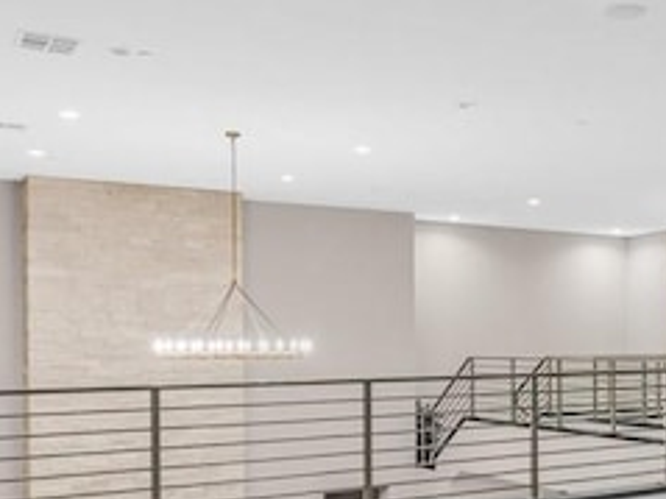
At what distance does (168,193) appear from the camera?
10.6m

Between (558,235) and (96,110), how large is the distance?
8.22 m

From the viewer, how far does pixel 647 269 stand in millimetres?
13752

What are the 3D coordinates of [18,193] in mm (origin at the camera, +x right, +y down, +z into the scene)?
(-3078, -512, 10511)

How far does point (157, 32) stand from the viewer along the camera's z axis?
5569mm

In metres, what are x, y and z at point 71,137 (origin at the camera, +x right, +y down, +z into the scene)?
(-2.04, -0.87, 8.38)

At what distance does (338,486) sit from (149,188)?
4151 mm

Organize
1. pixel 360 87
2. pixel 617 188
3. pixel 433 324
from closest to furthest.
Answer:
pixel 360 87 → pixel 617 188 → pixel 433 324

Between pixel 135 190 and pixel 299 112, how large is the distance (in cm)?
373

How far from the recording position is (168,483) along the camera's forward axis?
391 inches

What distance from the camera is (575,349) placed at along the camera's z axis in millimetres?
13739

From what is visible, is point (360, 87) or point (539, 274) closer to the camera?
point (360, 87)

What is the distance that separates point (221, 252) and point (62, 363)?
6.58 ft

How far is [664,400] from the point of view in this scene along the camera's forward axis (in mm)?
6602

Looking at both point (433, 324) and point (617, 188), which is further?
point (433, 324)

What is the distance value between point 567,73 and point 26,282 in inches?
249

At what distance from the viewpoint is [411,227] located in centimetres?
1217

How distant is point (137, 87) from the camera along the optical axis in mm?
6736

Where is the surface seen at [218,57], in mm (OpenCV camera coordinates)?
(-622, -1126, 5946)

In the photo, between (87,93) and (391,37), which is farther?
(87,93)

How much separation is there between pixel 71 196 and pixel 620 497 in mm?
6768

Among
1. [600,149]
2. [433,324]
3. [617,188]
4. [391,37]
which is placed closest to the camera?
[391,37]

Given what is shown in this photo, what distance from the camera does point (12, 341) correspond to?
33.9 ft
